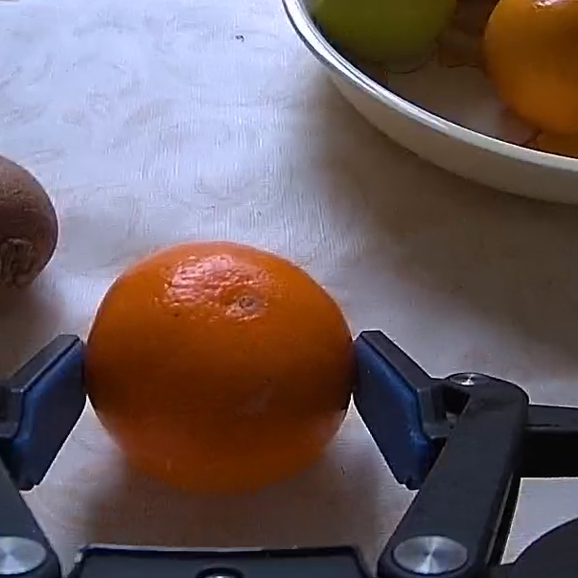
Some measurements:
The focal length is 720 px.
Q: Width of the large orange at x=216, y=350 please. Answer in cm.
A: 5.2 centimeters
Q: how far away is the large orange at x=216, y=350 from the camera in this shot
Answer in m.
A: 0.125 meters
